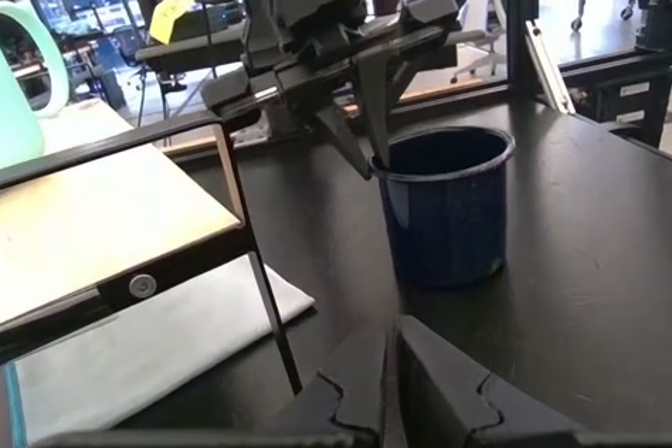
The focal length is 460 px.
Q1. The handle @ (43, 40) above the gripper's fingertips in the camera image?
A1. yes

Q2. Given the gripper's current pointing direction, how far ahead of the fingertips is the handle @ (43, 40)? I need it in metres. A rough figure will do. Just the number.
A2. 0.19

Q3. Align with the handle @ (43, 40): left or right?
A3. left

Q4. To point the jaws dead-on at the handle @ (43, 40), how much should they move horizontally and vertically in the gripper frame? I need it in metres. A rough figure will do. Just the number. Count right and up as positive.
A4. [-0.19, 0.09]

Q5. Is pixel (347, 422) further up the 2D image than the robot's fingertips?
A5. no

